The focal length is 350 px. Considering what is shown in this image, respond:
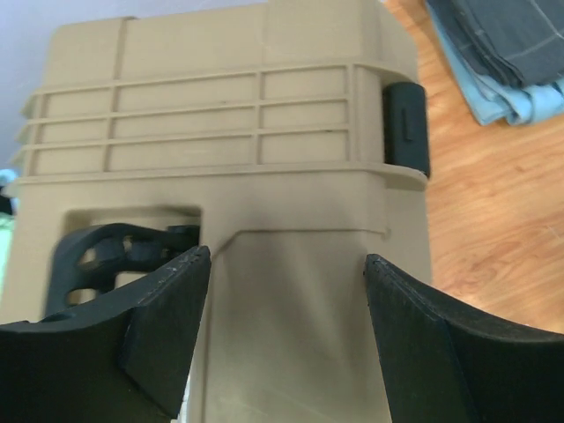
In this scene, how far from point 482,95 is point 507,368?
1.272 ft

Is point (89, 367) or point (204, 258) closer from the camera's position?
point (89, 367)

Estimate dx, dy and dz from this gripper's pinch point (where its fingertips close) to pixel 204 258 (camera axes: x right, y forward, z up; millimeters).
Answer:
(-34, -7, 0)

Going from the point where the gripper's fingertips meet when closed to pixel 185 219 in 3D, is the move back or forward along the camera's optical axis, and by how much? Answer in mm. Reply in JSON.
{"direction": "forward", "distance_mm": 29}

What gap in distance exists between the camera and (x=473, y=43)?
1.136 ft

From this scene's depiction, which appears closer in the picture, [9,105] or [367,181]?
[367,181]

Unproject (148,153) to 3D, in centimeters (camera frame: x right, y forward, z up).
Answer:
(-7.3, 18.0, 3.2)

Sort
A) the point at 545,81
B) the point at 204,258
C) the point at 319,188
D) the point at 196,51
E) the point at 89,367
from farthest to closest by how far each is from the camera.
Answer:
the point at 545,81 → the point at 196,51 → the point at 319,188 → the point at 204,258 → the point at 89,367

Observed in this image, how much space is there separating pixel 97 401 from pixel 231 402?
94 millimetres

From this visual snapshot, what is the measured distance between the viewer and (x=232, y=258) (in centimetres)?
16.2

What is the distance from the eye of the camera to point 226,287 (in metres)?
0.160

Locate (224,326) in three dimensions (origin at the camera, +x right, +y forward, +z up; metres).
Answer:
(-0.029, 0.157, -0.051)

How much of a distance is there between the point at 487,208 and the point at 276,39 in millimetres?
286

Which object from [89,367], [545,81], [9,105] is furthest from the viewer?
[9,105]

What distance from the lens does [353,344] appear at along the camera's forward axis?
14.7cm

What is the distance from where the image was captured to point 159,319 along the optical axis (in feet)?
0.311

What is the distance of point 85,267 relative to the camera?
139 mm

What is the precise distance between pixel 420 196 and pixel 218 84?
124 millimetres

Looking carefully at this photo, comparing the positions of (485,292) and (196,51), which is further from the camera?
(485,292)

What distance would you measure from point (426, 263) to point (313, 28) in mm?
140

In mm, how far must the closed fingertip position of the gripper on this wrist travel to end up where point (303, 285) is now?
17

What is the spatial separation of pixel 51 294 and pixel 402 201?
0.535ft

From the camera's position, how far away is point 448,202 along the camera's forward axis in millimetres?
361

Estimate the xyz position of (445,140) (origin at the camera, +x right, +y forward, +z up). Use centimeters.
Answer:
(17.3, 37.5, 8.1)

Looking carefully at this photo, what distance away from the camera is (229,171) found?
0.169m

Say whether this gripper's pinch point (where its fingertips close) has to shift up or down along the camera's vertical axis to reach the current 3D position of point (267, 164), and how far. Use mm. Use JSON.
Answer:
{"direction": "up", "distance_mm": 43}

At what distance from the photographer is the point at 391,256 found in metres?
0.169
